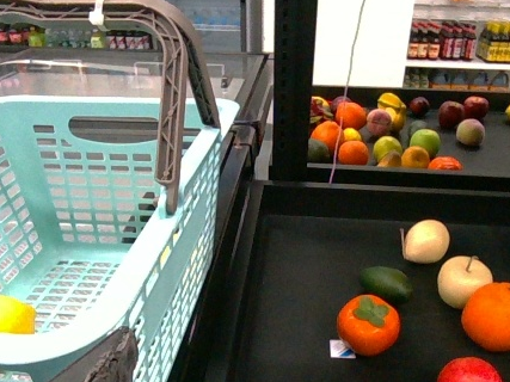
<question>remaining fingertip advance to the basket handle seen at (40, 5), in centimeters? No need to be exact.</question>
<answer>Around 25 cm.</answer>
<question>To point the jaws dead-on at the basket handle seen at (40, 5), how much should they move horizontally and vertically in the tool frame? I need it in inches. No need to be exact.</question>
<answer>6 in to the left; 2 in up.</answer>
